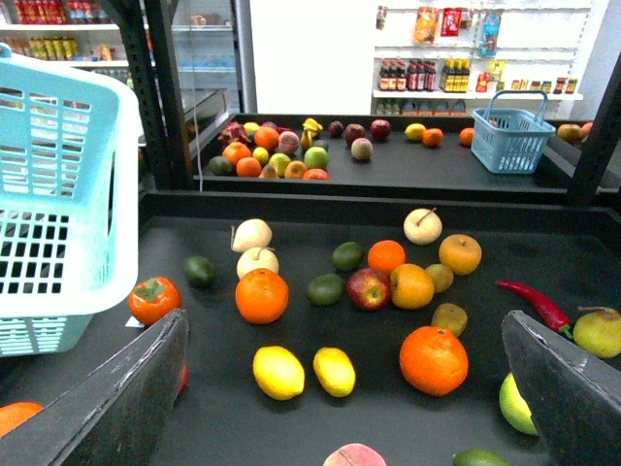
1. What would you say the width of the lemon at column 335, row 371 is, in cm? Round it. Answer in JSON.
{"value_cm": 6}
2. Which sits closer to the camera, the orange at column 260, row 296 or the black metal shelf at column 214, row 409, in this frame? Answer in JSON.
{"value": "black metal shelf"}
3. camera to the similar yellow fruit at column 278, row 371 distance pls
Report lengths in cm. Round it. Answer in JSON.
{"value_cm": 57}
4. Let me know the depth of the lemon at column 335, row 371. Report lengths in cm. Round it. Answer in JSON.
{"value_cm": 58}
